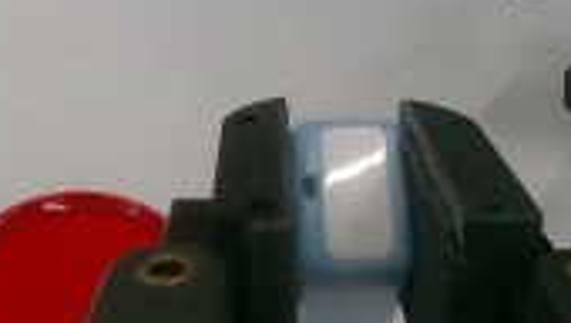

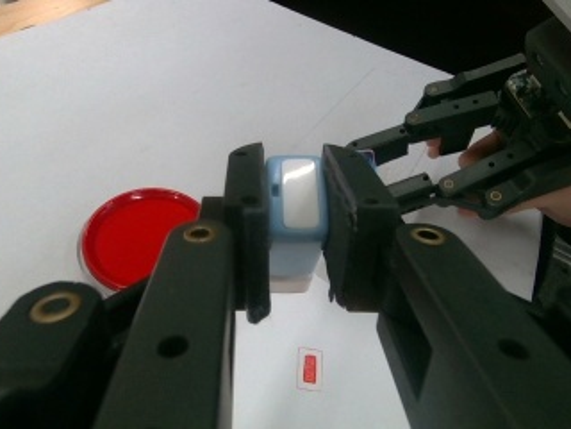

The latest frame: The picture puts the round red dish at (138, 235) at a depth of 22.3 cm.
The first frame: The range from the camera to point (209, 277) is 7.7 cm.
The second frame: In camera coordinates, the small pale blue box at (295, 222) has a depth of 10.1 cm.
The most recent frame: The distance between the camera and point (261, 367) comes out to 20.1 cm.
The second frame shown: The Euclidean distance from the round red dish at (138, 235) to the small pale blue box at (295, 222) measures 15.2 cm.
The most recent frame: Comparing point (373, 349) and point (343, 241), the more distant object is point (373, 349).
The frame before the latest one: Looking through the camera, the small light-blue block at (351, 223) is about 10.3 cm away.
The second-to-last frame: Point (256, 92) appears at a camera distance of 32.4 cm.
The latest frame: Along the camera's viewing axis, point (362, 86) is 41.1 cm out.
